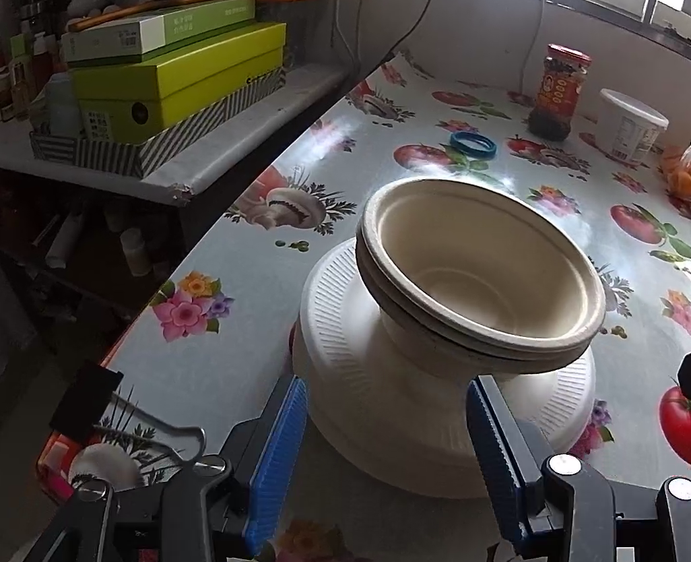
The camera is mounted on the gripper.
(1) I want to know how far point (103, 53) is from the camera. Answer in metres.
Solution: roughly 0.348 m
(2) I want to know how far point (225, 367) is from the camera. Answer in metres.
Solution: roughly 0.226 m
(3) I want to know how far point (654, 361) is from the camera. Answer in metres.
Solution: roughly 0.236 m
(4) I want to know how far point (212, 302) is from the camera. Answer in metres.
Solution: roughly 0.261 m
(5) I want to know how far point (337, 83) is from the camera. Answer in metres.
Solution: roughly 0.663 m
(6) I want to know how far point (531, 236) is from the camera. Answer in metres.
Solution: roughly 0.232 m
